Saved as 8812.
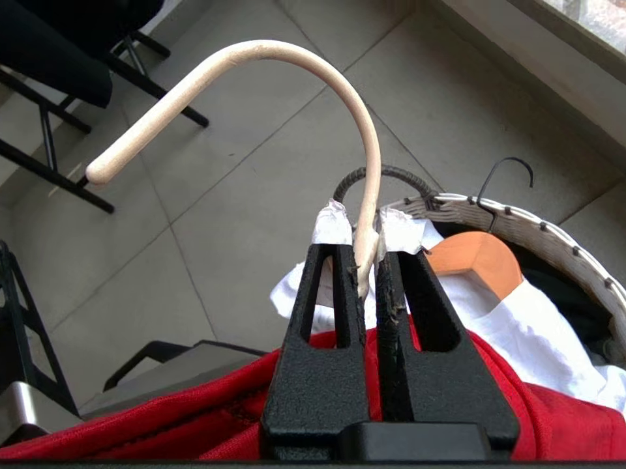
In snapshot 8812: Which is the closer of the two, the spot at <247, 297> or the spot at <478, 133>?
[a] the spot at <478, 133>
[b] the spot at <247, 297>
[a]
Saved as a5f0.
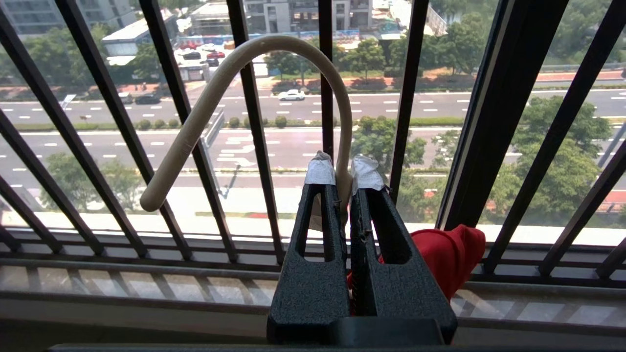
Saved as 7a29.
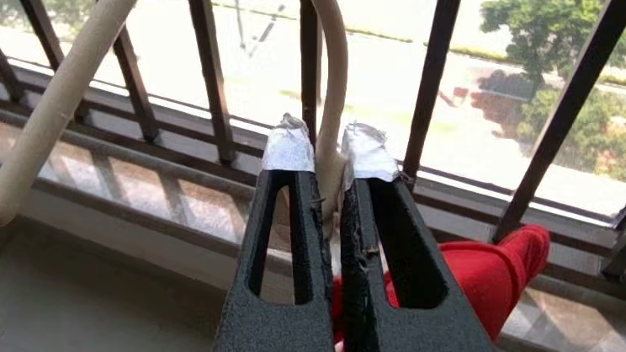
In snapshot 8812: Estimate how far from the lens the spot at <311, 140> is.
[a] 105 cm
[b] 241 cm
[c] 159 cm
[a]
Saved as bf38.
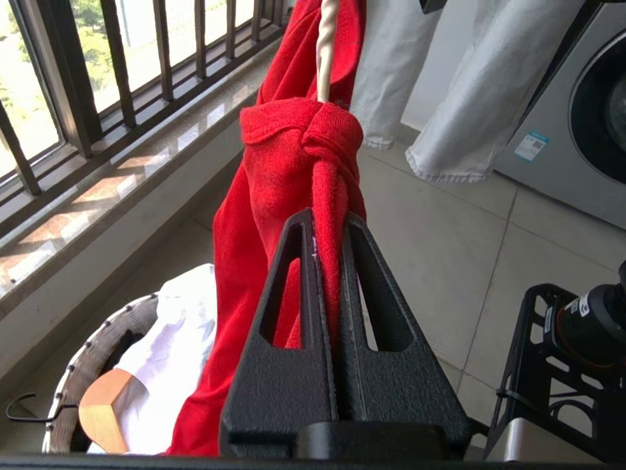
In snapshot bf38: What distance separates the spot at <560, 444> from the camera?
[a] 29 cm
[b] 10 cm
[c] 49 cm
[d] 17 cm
[c]
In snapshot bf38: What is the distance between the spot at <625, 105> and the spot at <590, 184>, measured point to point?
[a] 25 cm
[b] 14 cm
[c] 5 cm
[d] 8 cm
[a]
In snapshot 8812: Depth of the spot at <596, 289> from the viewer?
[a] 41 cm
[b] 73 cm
[a]
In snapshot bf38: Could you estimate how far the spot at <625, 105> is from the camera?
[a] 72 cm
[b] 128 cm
[b]
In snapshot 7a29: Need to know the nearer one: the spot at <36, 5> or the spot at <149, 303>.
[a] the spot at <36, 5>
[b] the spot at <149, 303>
[a]
